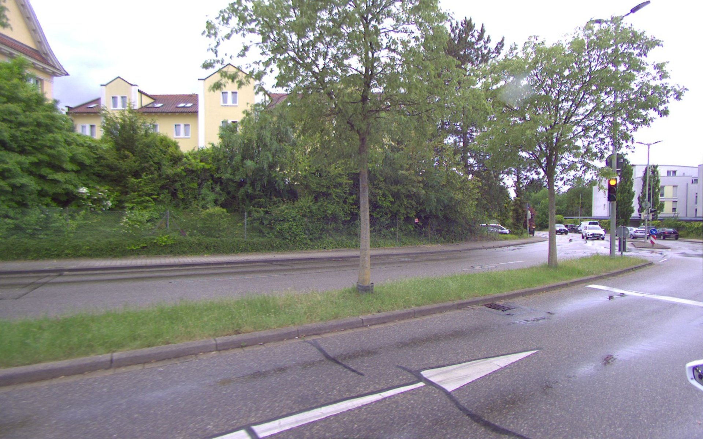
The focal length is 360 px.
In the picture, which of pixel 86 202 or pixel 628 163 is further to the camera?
pixel 628 163

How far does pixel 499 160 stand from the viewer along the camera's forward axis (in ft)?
32.4

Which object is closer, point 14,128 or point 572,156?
point 572,156

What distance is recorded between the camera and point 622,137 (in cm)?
940

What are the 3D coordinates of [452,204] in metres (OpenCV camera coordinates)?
(6.48, -1.15, 23.91)

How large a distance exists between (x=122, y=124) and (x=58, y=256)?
5.76 metres

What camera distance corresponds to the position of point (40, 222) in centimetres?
1265

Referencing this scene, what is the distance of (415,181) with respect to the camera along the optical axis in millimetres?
20546

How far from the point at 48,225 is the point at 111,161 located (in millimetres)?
3245

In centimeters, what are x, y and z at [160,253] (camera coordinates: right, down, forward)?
(-730, 113, 1355)

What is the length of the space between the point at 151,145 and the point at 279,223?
628cm

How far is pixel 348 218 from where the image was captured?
805 inches

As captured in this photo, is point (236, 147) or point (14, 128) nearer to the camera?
point (14, 128)

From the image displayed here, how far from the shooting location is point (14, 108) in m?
12.2

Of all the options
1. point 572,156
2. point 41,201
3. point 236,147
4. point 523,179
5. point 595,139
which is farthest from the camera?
point 523,179

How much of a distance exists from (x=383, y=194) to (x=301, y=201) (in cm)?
568

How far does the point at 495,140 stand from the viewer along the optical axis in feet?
32.9

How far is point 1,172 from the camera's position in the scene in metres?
13.8

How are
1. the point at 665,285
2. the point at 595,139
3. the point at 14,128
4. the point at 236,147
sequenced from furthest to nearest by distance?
the point at 236,147 > the point at 14,128 > the point at 595,139 > the point at 665,285

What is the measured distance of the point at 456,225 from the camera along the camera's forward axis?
2563 cm

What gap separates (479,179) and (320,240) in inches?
544

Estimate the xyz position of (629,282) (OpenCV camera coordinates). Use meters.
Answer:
(6.75, 1.43, 8.85)

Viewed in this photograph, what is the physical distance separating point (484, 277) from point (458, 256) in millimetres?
7974
